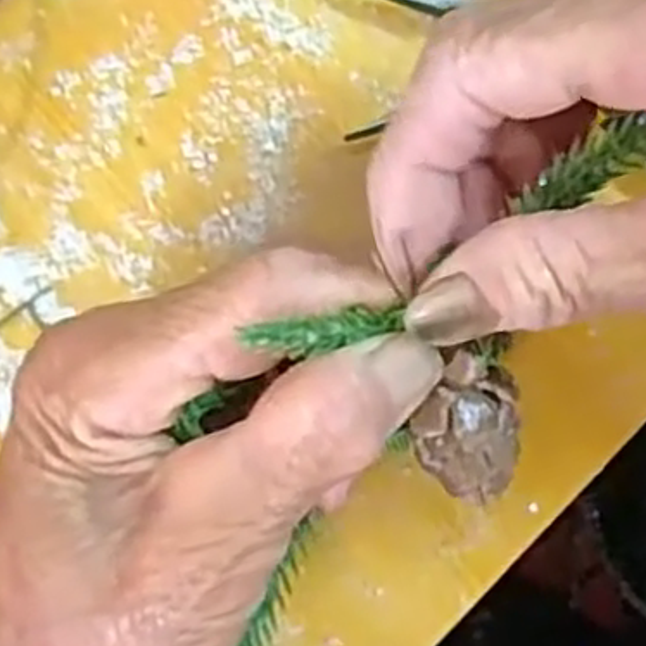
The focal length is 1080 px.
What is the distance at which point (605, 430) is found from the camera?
277mm

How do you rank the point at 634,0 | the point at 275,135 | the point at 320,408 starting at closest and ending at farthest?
the point at 634,0 < the point at 320,408 < the point at 275,135

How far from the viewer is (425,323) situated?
198 mm

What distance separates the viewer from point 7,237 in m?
0.30

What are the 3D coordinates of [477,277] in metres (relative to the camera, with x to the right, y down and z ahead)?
(0.027, -0.008, 0.190)

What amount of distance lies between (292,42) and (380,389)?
0.13 meters

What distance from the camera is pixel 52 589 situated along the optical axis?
0.20m

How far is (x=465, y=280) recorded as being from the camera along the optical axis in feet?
0.63

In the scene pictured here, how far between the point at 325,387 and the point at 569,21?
0.08 metres

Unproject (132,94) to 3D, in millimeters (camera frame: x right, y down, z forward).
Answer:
(-52, -62, 296)

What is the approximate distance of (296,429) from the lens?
195mm

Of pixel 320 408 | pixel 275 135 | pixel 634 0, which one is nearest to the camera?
pixel 634 0

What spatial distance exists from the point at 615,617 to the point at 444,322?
0.25 m

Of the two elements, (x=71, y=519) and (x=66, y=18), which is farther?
(x=66, y=18)

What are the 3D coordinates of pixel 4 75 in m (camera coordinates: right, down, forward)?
(-0.087, -0.068, 0.301)

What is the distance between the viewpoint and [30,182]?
0.30 meters

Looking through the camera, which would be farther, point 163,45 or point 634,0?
point 163,45

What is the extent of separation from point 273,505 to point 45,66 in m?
0.16

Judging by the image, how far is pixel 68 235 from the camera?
0.968ft

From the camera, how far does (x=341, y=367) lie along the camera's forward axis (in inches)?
7.86

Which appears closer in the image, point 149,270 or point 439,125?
point 439,125

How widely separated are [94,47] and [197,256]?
6.6 centimetres
